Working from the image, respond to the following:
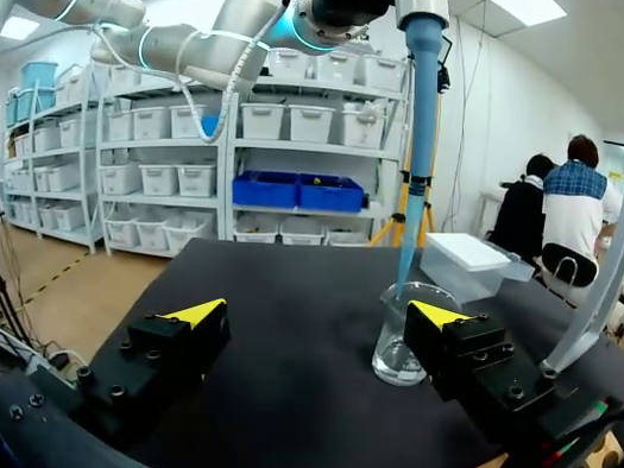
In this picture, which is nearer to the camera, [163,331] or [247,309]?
[163,331]

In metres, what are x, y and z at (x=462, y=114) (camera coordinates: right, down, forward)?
(1.488, -1.154, 1.940)

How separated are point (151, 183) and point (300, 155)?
4.059ft

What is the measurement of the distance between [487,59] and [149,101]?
3506 mm

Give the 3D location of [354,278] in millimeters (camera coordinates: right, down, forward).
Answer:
(66, 69, 380)

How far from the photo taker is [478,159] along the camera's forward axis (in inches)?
83.43

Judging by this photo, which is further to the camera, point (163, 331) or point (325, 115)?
point (325, 115)

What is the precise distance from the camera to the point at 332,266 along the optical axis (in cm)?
41.3

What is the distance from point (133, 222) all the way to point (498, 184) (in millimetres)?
3580

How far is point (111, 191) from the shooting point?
59.43 inches

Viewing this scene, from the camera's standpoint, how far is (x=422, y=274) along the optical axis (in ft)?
1.297

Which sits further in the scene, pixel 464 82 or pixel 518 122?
pixel 518 122

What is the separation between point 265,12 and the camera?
23.5 centimetres

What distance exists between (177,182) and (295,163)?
98.9 centimetres

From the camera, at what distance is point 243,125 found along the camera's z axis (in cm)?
147.7

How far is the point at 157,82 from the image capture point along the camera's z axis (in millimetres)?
1301

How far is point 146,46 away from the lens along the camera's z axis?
0.264 m

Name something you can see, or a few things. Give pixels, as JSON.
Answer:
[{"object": "beaker", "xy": [399, 341]}]
